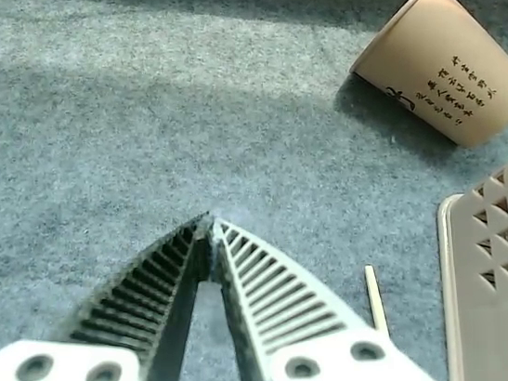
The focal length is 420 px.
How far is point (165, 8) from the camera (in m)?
0.292
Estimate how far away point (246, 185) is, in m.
0.235
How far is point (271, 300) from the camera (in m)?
0.092
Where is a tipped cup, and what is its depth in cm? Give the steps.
Location: (444, 65)
Endpoints: (390, 19), (501, 130)
Apparent size = sqrt((501 - 390)^2 + (130 - 19)^2) = 157 px
Actual size ≈ 8.8 cm
Depth = focal length * actual size / apparent size = 420 * 8.8 / 157 = 23.5 cm
